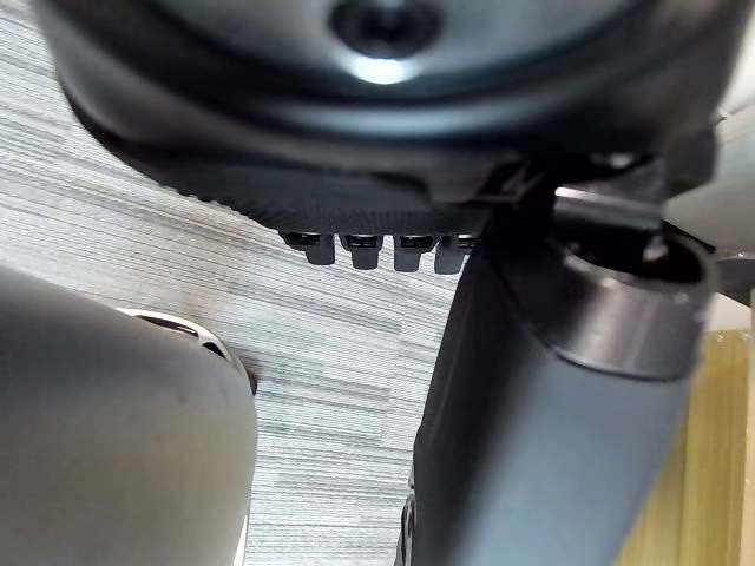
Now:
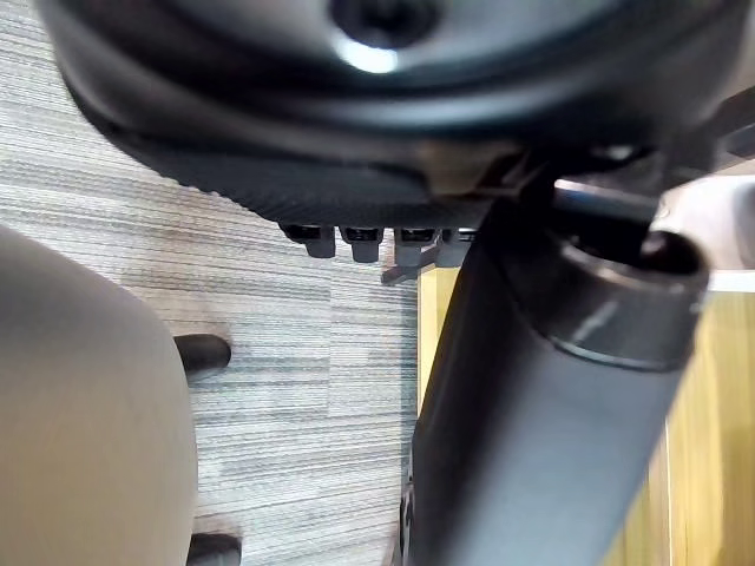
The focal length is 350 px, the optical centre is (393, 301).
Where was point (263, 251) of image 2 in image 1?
[349, 279]
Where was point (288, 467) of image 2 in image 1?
[336, 490]
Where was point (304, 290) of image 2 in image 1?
[378, 320]
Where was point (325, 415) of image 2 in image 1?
[377, 444]
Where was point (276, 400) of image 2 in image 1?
[337, 421]
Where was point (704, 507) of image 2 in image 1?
out of view
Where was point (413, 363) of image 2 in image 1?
hidden
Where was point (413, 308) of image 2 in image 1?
hidden
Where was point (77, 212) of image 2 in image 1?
[202, 221]
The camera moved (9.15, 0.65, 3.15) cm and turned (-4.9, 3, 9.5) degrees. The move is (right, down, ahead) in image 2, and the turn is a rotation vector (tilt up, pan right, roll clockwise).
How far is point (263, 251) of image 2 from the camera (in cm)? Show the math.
Same point in image 1: (349, 279)
Lens distortion: small
Corrected for the turn = (349, 279) rotated by (4.9, -3, -9.5) degrees = (324, 258)
Shift in x = 324 - 263 = 61 px
Pixels from centre = 324 - 393 = -69 px
Depth = (focal length × move right - pixels from centre × move ahead) / shift = (350 × 9.15 - (-69) × 3.15) / 61 = (3202.5 - (-217.35)) / 61 = 3419.85 / 61 = 56.1 cm
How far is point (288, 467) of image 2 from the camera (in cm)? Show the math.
Same point in image 1: (336, 490)
Lens distortion: small
Corrected for the turn = (336, 490) rotated by (4.9, -3, -9.5) degrees = (348, 462)
Shift in x = 348 - 288 = 60 px
Pixels from centre = 348 - 393 = -45 px
Depth = (focal length × move right - pixels from centre × move ahead) / shift = (350 × 9.15 - (-45) × 3.15) / 60 = (3202.5 - (-141.75)) / 60 = 3344.25 / 60 = 55.7 cm
